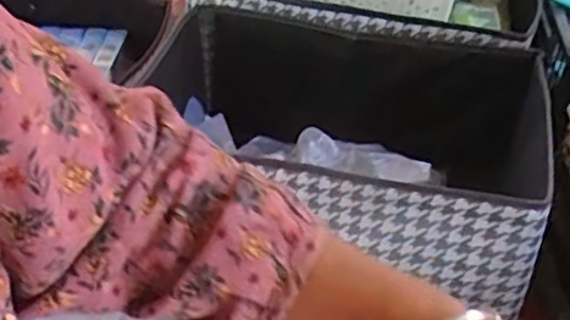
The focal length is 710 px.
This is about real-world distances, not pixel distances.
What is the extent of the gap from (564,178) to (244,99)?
422 millimetres

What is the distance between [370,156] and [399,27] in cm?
15.3

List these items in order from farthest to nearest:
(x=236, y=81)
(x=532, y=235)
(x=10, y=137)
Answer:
(x=236, y=81) → (x=532, y=235) → (x=10, y=137)

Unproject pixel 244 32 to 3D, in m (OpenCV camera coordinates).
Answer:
(-0.049, -0.156, 0.869)

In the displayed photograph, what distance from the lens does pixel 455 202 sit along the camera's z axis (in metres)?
0.607

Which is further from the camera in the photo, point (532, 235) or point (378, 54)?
point (378, 54)

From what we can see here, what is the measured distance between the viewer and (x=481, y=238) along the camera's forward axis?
628mm

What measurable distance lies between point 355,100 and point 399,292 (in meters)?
0.564

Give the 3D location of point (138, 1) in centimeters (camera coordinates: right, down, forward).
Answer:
(-23.9, -25.9, 116.9)

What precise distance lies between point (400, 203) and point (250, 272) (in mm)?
301

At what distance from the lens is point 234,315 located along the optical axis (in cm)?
36.5

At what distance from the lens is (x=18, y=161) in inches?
11.27

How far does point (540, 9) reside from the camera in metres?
0.995

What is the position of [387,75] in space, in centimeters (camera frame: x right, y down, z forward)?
(12.4, -10.3, 85.6)

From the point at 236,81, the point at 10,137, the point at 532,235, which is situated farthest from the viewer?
the point at 236,81

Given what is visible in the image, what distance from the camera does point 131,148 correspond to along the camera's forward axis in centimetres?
35.0

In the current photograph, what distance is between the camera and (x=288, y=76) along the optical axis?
34.92 inches

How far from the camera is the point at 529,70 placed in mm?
820

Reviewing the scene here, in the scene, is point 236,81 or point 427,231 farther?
point 236,81

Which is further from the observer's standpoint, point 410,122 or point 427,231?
point 410,122

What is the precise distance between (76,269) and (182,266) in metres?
0.052

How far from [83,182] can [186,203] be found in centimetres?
5.5

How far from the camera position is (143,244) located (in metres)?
0.363
